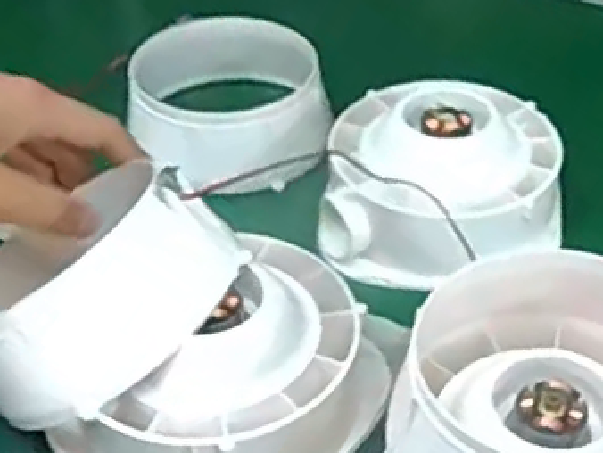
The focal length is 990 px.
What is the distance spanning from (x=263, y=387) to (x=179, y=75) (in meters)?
0.304

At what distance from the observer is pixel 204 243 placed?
426mm

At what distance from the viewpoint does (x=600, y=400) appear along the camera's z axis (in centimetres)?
37.9

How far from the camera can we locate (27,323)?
0.405 m

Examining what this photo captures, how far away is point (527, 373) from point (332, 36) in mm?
773

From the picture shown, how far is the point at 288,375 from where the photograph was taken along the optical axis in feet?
1.375

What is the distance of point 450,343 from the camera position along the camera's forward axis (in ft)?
1.382

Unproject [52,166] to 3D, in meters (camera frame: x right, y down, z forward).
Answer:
(-0.116, -0.027, 0.494)

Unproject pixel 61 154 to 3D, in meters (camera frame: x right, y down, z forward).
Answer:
(-0.113, -0.033, 0.496)

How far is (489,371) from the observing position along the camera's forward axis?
15.40 inches

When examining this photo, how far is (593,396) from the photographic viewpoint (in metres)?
0.381

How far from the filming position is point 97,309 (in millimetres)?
405

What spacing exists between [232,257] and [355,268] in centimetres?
12.6

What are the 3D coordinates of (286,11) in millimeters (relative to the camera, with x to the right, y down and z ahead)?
(-14, -228, 1112)

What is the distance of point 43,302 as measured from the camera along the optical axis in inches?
15.92
